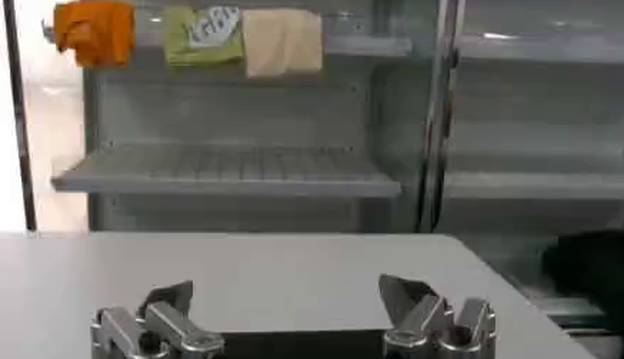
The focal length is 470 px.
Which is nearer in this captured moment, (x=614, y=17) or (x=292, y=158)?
(x=292, y=158)

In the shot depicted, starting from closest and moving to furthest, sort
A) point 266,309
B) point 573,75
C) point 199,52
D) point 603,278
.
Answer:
point 266,309, point 199,52, point 603,278, point 573,75

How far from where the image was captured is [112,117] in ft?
4.965

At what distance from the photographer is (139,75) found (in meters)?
1.492

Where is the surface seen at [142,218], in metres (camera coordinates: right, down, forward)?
(-0.581, 0.132, 1.572)

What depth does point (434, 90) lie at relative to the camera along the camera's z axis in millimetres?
1129

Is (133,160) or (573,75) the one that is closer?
(133,160)

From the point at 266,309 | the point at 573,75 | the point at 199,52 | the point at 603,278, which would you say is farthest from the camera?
the point at 573,75

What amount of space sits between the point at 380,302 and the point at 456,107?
4.108 feet

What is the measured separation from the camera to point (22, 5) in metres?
1.599

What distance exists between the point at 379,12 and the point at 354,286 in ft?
3.958

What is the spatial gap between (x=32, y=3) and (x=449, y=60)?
1.433 metres

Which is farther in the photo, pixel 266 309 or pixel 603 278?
pixel 603 278

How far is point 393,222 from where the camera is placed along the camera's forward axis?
1374 millimetres

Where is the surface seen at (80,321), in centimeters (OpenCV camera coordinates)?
(-22.6, 13.8, 44.1)

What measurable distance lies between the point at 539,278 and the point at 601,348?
1.082ft

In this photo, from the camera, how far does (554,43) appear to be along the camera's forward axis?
4.162 ft

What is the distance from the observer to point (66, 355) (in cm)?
38.8

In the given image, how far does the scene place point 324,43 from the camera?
118.2 cm

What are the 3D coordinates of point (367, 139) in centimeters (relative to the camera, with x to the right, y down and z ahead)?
(18.4, -13.4, 162.3)

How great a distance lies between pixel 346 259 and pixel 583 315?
41.19 inches

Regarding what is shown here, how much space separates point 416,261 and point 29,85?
5.334ft

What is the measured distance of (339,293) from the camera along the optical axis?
535mm
